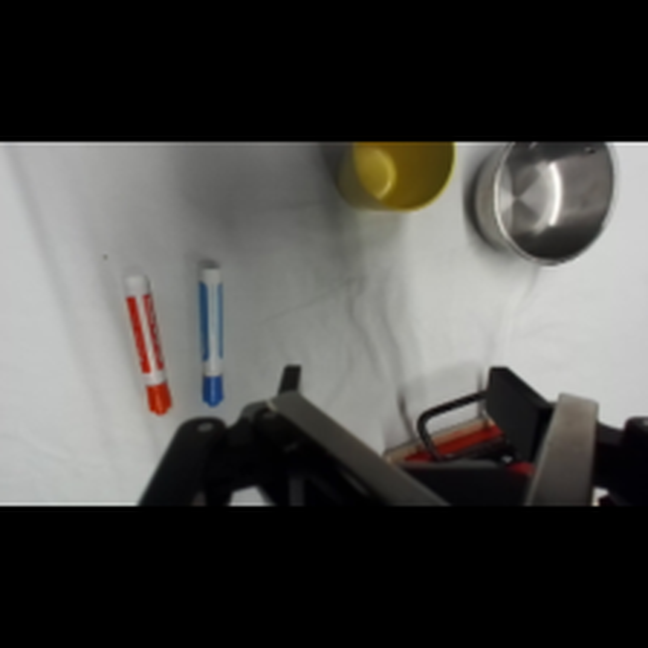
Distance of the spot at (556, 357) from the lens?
Approx. 42.4 centimeters.
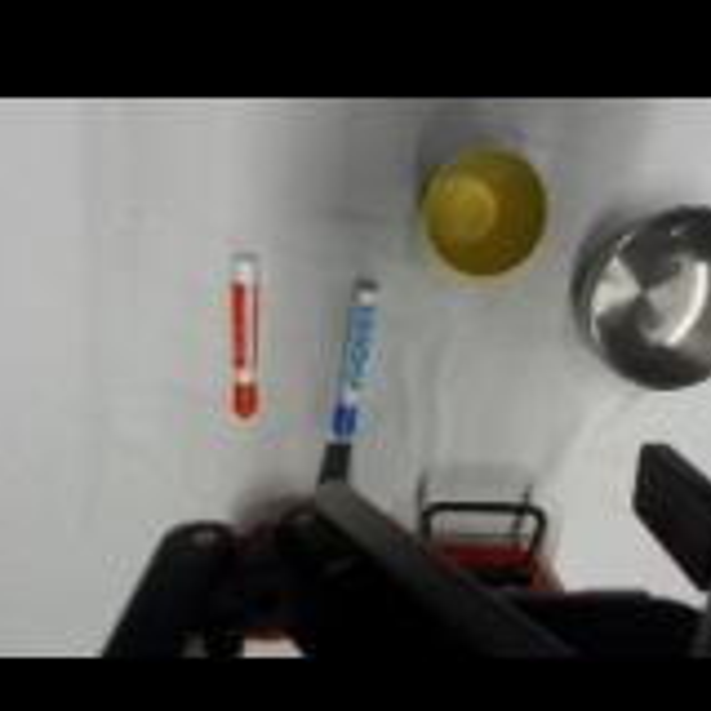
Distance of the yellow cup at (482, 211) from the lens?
Approx. 41.6 centimeters.
